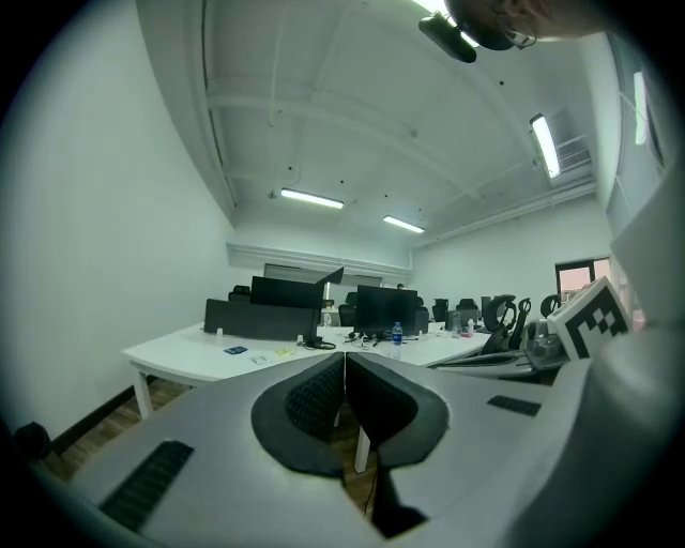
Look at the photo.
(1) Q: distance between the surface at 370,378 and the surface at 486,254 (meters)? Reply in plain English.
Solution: Looks like 4.26 m.
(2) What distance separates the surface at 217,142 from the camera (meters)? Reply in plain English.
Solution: The surface at 217,142 sits about 1.86 m away.
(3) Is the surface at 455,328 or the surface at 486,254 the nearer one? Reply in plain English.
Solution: The surface at 455,328, by the look of it.
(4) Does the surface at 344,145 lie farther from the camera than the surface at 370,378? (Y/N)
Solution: Y.
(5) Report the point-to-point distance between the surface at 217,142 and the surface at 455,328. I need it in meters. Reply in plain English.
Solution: Around 4.28 m.
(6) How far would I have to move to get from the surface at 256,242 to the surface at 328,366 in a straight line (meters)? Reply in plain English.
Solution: About 4.21 m apart.
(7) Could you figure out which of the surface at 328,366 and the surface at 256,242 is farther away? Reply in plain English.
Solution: Probably the surface at 256,242.
